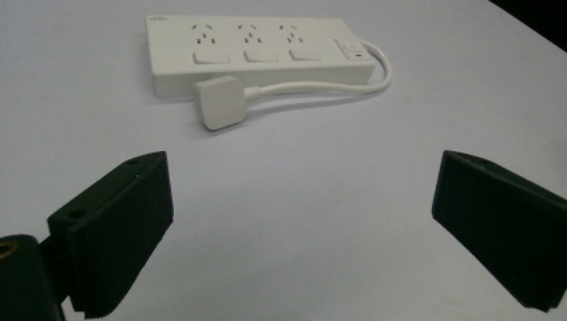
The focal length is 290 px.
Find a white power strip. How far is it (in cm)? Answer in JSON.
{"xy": [266, 50], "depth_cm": 27.0}
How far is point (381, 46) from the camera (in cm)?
36.5
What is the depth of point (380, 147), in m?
0.26
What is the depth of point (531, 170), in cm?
28.0
